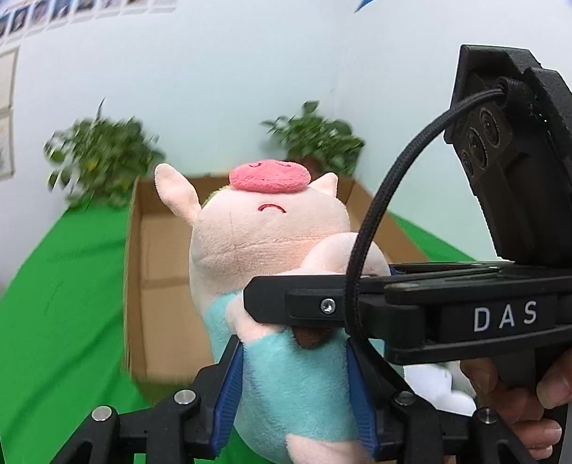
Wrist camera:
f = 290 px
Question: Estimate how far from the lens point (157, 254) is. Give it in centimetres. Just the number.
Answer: 39.5

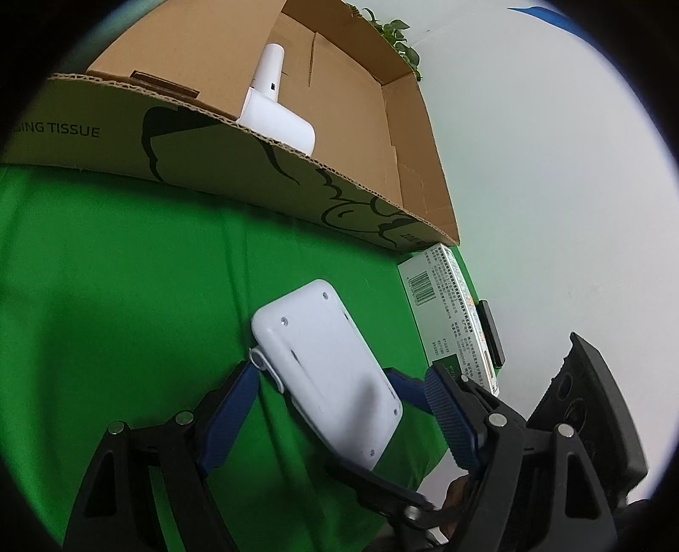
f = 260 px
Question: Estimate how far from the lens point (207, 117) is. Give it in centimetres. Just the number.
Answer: 7.4

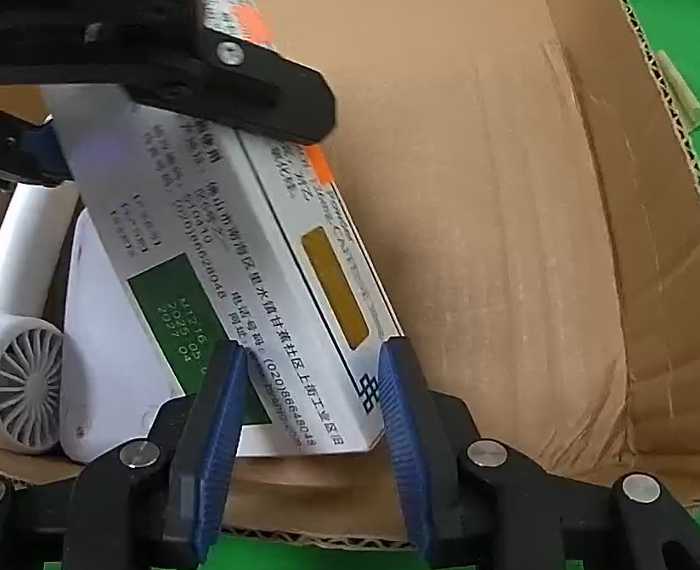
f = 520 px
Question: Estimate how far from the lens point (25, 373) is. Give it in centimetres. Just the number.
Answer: 17.6

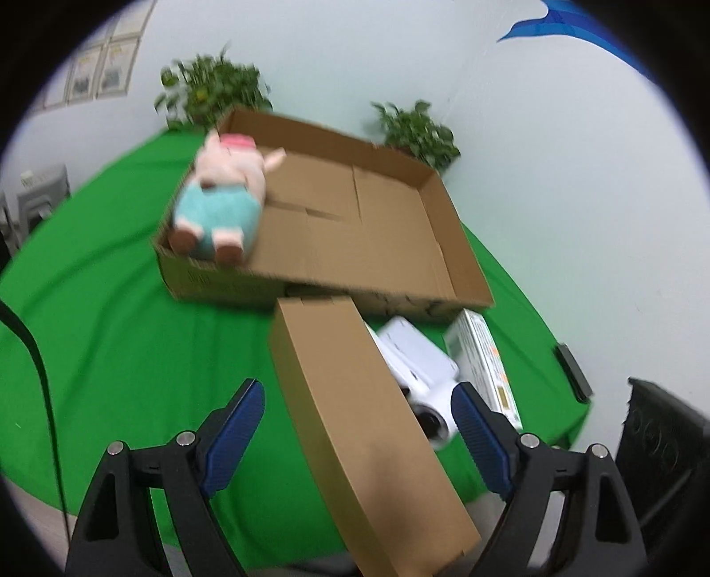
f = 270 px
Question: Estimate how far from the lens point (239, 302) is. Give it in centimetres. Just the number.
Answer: 27.1

